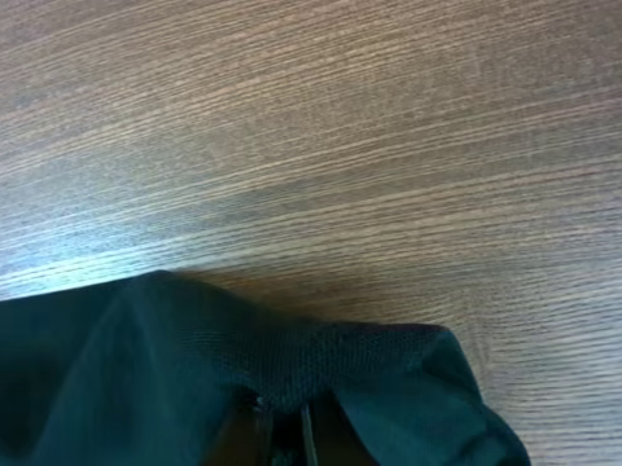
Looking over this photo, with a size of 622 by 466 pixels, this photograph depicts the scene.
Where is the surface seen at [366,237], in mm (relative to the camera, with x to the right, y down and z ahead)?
(24, 2, 183)

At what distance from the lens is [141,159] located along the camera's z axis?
210mm

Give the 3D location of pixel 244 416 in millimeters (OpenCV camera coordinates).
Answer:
(-11, 30, 67)

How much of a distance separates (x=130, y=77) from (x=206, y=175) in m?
0.07

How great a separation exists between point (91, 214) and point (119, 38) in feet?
0.32

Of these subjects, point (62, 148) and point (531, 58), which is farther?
point (62, 148)

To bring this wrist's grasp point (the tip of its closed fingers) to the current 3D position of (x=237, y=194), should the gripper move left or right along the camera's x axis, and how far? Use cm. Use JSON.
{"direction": "left", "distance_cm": 3.1}

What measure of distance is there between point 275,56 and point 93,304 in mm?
152

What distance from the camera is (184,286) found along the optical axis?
0.19 metres

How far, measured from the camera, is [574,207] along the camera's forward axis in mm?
169

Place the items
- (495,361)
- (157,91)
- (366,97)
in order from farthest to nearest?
(157,91) → (366,97) → (495,361)

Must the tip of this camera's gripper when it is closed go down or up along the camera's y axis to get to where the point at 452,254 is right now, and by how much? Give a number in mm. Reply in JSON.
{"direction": "up", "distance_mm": 26}

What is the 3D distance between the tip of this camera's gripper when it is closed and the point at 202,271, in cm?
11.2

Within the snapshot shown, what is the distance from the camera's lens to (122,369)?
0.20 meters

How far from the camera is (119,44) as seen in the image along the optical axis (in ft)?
0.72

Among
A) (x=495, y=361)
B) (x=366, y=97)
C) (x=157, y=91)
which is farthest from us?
(x=157, y=91)

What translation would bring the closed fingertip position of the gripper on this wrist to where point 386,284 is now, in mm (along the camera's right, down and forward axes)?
(36, -13, 84)

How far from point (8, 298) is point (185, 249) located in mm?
106

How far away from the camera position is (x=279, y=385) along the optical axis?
7.9 centimetres

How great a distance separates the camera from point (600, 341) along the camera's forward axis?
6.35 inches

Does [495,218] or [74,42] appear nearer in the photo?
[495,218]

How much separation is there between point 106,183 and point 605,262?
22.6 cm

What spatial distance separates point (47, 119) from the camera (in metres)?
0.22

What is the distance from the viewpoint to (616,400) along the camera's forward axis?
0.16 meters

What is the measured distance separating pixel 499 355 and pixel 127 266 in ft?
0.56

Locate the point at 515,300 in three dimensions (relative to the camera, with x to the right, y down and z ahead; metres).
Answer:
(0.081, 0.027, 0.169)
